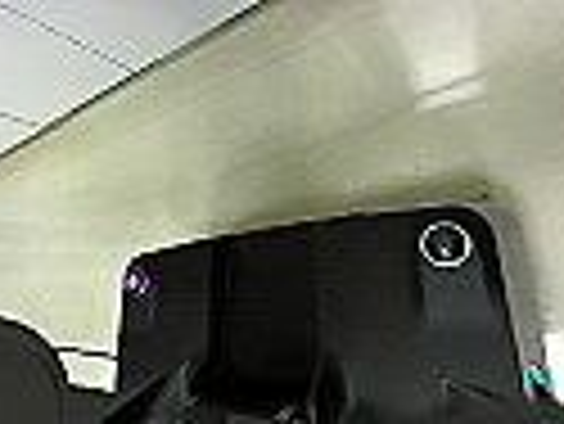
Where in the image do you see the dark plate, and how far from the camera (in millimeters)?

column 327, row 318, 554 mm

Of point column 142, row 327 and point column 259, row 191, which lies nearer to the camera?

Point column 142, row 327

